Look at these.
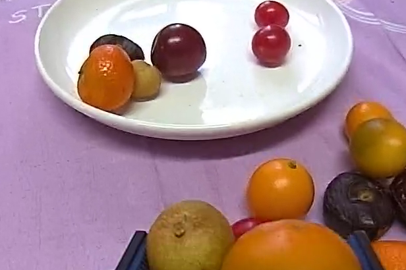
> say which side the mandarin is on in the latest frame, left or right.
left
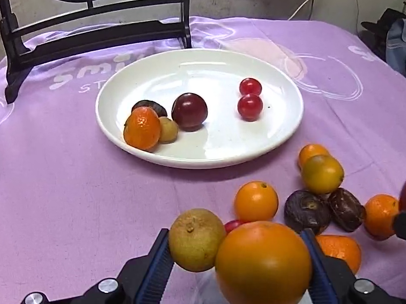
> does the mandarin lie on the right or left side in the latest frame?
left
